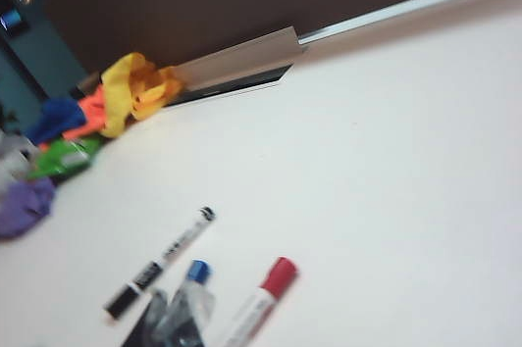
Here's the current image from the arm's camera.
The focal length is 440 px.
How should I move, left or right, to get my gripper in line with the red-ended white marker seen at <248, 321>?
right
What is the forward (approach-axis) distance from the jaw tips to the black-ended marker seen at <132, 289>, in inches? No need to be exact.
9 inches more.
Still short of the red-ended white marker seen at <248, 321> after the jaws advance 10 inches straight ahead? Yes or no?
No
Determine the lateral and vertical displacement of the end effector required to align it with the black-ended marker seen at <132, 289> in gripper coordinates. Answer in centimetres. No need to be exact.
You'd move 8 centimetres left and 29 centimetres down.
